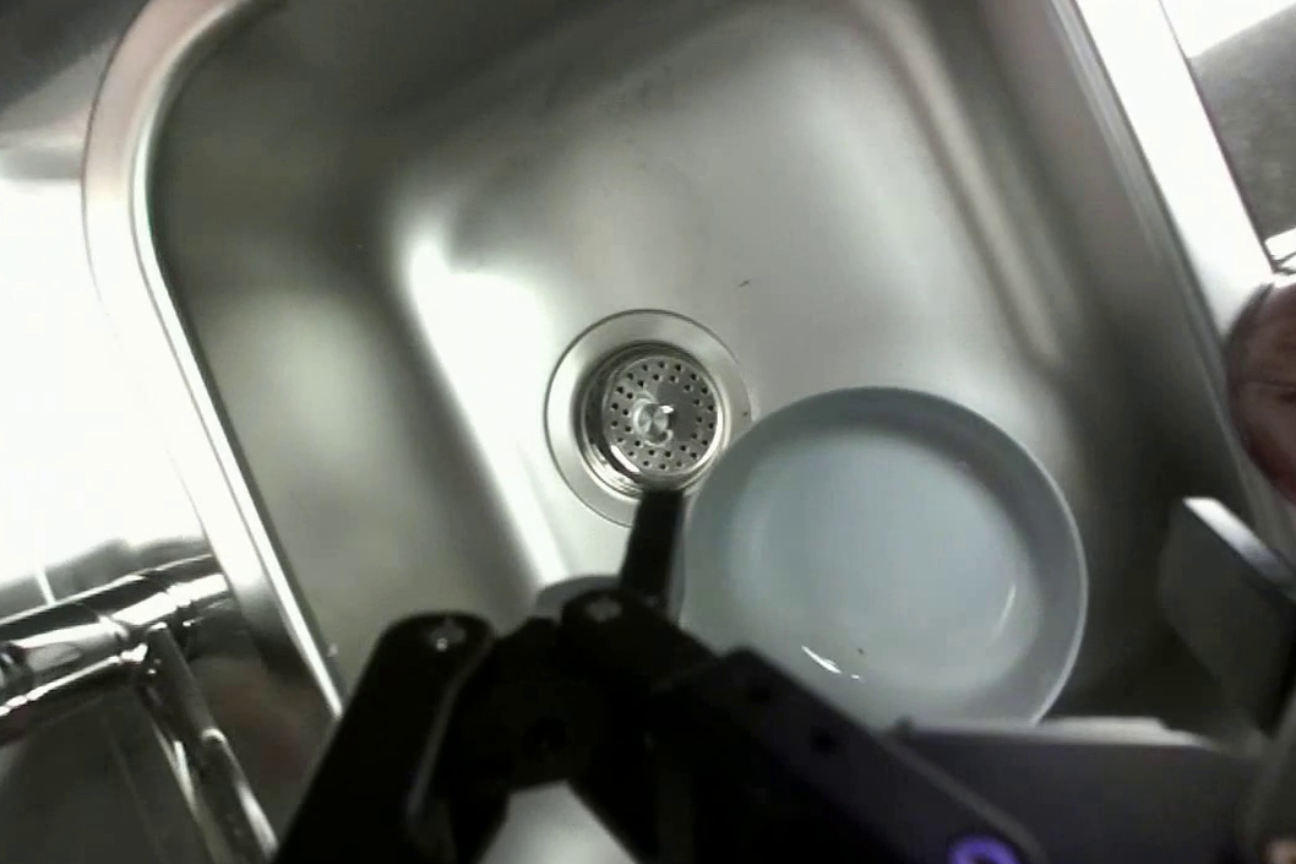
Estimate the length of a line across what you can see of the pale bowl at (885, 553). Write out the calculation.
Physical span ≈ 17.8 cm
Opposite edges: (720, 468), (1081, 642)
Span in pixels = √((1081 − 720)² + (642 − 468)²) = 401 px
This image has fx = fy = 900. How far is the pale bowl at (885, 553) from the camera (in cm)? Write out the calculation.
Distance = focal length × physical span / span in pixels = 900 × 17.8 / 401 = 40.0 cm
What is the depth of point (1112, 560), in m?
0.432
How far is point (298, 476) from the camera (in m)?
0.383
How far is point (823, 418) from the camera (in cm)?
42.1
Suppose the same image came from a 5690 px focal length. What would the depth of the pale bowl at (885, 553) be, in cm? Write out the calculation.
Distance = focal length × physical span / span in pixels = 5690 × 17.8 / 401 = 252.6 cm
